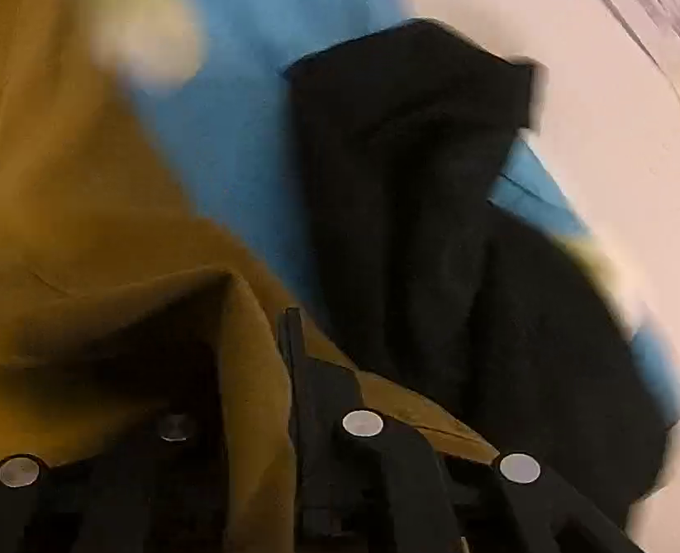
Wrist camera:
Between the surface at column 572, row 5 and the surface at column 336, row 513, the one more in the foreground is the surface at column 336, row 513.
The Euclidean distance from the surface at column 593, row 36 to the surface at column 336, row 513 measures 8.9 in.
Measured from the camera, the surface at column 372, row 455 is 3.0 in away.
